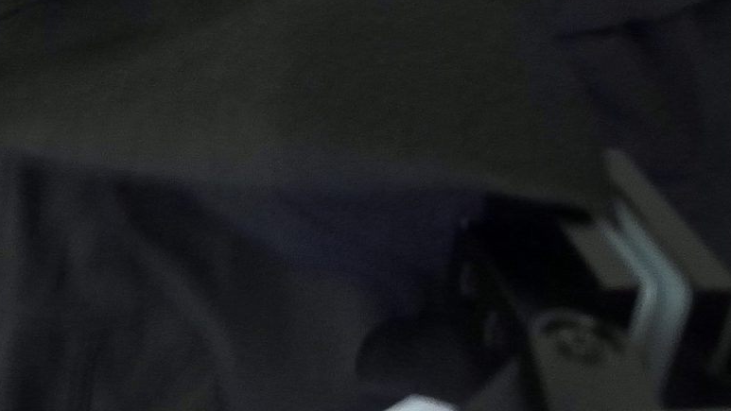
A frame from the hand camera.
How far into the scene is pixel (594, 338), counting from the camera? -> About 4.8 in.
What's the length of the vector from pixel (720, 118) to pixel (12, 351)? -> About 8.9 in.
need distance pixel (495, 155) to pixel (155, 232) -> About 4.9 in.
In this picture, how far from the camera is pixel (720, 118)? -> About 13.2 in.
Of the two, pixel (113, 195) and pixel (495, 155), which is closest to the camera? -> Pixel (495, 155).
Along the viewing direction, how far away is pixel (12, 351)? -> About 9.5 in.
